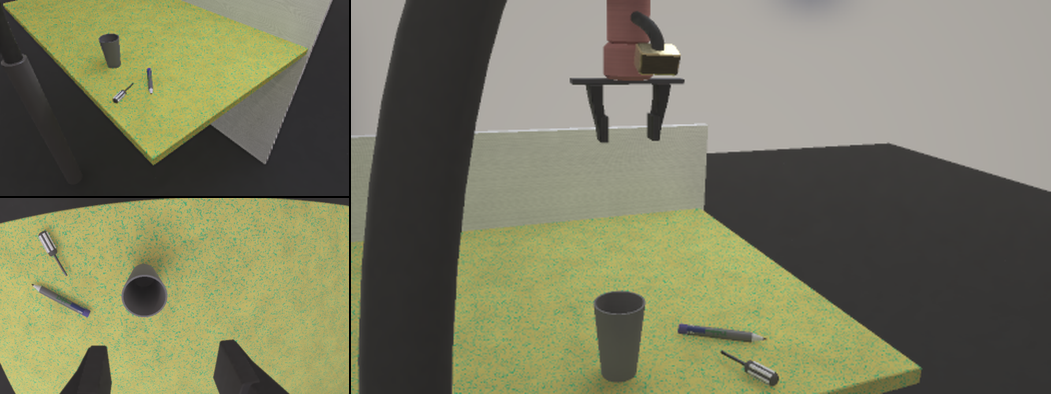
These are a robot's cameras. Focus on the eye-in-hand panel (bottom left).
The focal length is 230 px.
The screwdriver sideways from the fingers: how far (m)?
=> 0.189 metres to the left
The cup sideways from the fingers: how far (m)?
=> 0.003 metres to the left
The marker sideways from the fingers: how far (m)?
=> 0.177 metres to the left
